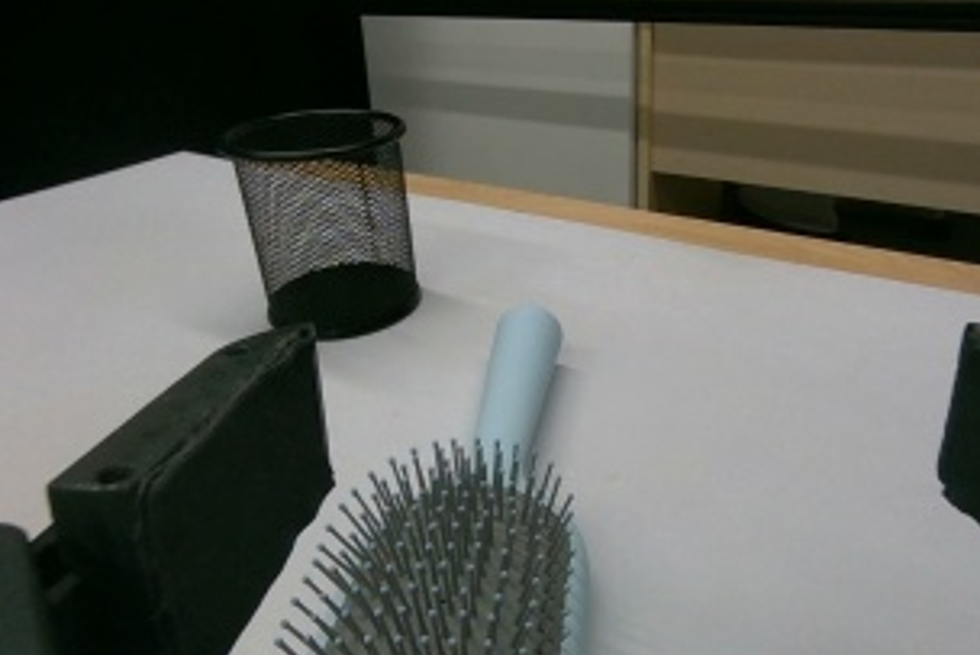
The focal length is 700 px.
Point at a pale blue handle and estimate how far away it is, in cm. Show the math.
Location: (527, 350)
Endpoints: (489, 374), (546, 386)
Size in the image = sqrt((546 - 489)**2 + (386 - 374)**2) = 58 px
Real size ~ 2.4 cm
Distance = focal length * real size / size in the image = 700 * 2.4 / 58 = 29.0 cm
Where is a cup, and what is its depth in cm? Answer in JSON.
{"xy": [317, 156], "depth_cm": 31.4}
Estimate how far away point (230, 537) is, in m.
0.074
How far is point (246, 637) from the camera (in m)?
0.204
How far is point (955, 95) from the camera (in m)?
1.233
